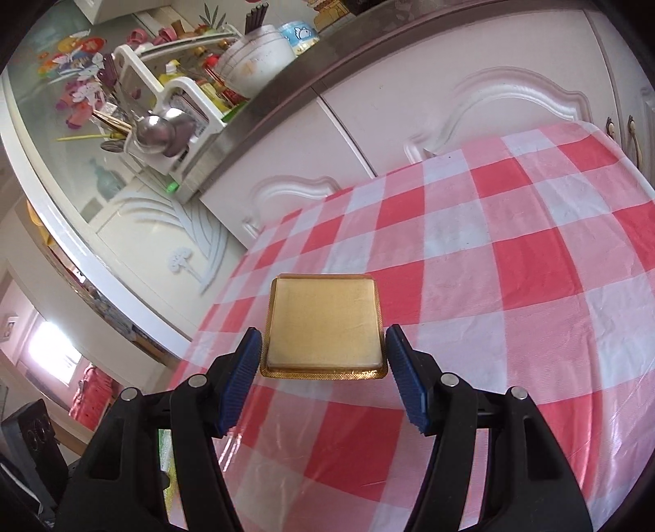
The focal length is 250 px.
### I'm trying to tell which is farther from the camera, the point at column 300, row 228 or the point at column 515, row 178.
The point at column 300, row 228 is deeper.

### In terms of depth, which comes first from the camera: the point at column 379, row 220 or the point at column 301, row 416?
The point at column 301, row 416 is nearer.

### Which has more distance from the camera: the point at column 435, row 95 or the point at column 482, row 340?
The point at column 435, row 95 is more distant.

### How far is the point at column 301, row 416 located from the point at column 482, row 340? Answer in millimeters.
Roughly 129 millimeters.

